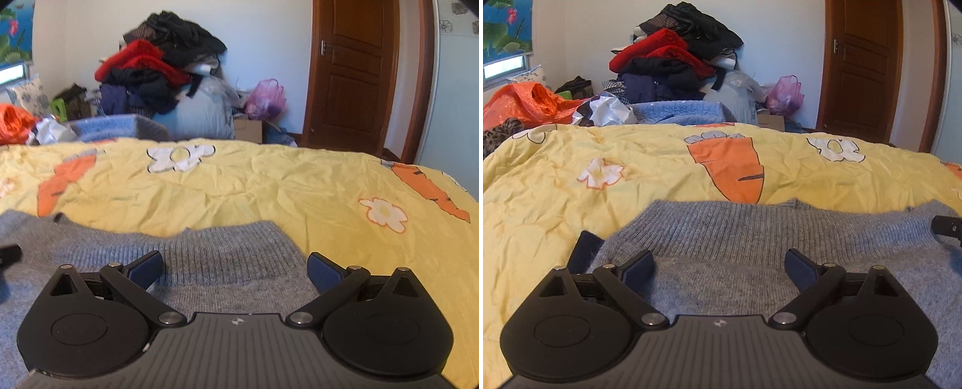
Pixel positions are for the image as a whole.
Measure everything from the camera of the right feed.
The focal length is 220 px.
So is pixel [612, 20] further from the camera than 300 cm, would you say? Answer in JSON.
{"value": false}
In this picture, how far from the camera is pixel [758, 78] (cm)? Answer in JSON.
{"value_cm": 178.7}
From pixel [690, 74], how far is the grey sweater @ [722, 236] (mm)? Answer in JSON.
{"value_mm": 1305}
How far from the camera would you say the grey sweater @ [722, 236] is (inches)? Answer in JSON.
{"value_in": 6.5}
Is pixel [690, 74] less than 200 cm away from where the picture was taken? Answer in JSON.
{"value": true}
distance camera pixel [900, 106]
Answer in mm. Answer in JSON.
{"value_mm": 1615}
